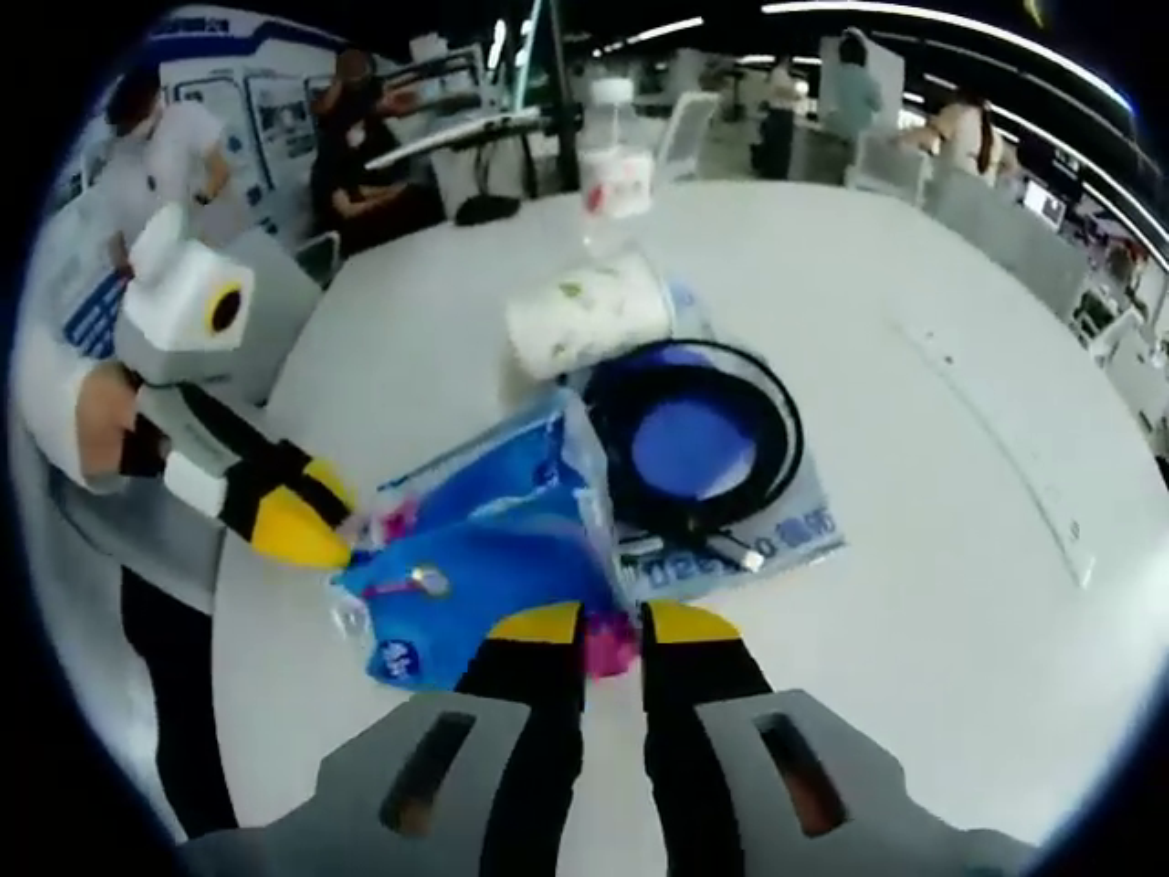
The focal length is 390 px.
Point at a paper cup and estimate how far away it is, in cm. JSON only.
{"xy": [610, 306], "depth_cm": 18.7}
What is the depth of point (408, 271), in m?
0.396
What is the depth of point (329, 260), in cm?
130.0
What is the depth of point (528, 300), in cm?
19.0
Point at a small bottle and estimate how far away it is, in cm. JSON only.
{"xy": [614, 150], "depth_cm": 22.9}
